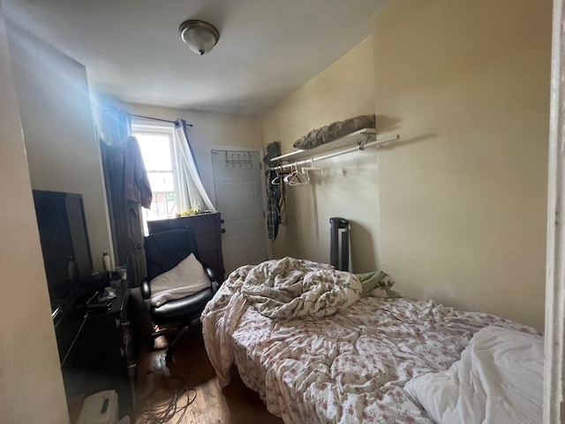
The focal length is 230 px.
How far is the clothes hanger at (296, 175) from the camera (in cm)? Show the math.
Endpoints: (283, 179), (309, 179)
Physical span ~ 34.0 cm
Span in pixels = 309 - 283 = 26 px
Distance from the camera = focal length * physical span / span in pixels = 230 * 34.0 / 26 = 300.8 cm
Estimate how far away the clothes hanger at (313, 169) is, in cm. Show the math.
Endpoints: (305, 181), (324, 171)
Physical span ~ 27.4 cm
Span in pixels = sqrt((324 - 305)**2 + (181 - 171)**2) = 21 px
Distance from the camera = focal length * physical span / span in pixels = 230 * 27.4 / 21 = 300.1 cm
